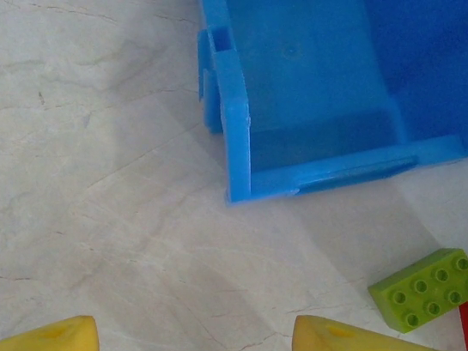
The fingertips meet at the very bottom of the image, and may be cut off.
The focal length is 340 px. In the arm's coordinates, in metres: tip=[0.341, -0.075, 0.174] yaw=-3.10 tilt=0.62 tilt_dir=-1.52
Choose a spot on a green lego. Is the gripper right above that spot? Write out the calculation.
Green lego: at (434, 285)
Going straight down, the gripper lands at: (195, 289)
Error right in the picture ≈ 0.159 m
Error up in the picture ≈ 0.002 m
Picture right, in the arm's axes = (cos(yaw), sin(yaw)) = (cos(-3.10), sin(-3.10)) = (-0.999, -0.042)
Picture up, in the arm's axes = (-sin(yaw), cos(yaw)) = (0.042, -0.999)
Move = error right × picture right + error up × picture up = 0.159 × (-0.999, -0.042) + 0.002 × (0.042, -0.999) = (-0.159, -0.009) m
Target = tip + move = (0.341, -0.075) + (-0.159, -0.009) = (0.182, -0.084) m
Length of the move = √((-0.159)² + (-0.009)²) = 0.159 m
Lined up (within 0.02 m)? 0.159 ≥ 0.02, so no
